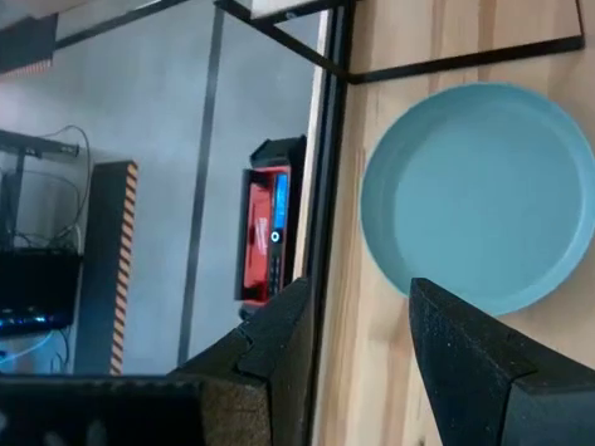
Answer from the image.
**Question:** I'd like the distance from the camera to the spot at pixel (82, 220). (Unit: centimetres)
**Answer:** It's roughly 266.5 cm from the lens.

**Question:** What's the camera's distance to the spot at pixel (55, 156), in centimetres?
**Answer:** Around 294.2 cm.

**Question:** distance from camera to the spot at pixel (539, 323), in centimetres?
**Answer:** Somewhere near 28.8 cm.

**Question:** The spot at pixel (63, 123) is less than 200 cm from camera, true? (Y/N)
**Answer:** N.

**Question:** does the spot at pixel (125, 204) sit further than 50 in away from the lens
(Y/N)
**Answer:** Y.

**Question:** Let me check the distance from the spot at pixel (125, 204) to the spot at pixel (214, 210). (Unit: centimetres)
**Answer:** About 76.9 cm apart.

